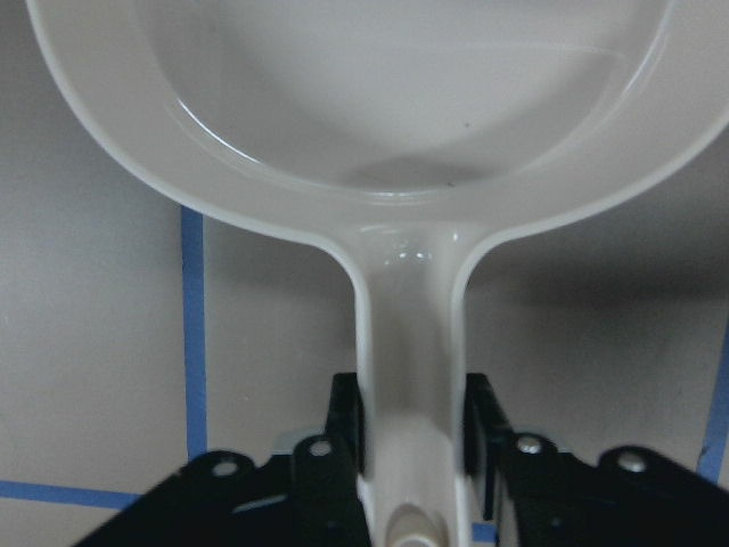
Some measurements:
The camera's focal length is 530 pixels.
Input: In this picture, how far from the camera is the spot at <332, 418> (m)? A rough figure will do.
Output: 0.13 meters
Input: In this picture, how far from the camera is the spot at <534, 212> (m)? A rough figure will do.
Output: 0.16 meters
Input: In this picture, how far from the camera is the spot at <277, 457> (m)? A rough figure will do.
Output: 0.11 meters
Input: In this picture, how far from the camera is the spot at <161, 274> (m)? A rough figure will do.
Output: 0.24 meters
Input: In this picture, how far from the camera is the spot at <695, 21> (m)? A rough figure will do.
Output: 0.18 meters
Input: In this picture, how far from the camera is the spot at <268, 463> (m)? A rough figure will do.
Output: 0.12 meters
